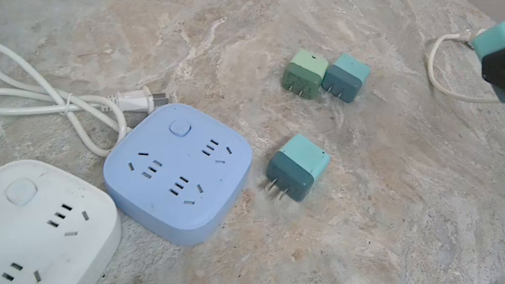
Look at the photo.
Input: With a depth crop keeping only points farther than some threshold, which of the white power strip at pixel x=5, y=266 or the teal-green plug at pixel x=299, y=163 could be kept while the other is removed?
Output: the teal-green plug
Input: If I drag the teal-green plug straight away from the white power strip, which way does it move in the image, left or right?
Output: right
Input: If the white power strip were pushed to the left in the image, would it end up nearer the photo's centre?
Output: no
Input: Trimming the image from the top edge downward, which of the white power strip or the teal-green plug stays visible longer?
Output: the white power strip
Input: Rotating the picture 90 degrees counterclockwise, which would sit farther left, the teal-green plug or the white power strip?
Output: the teal-green plug
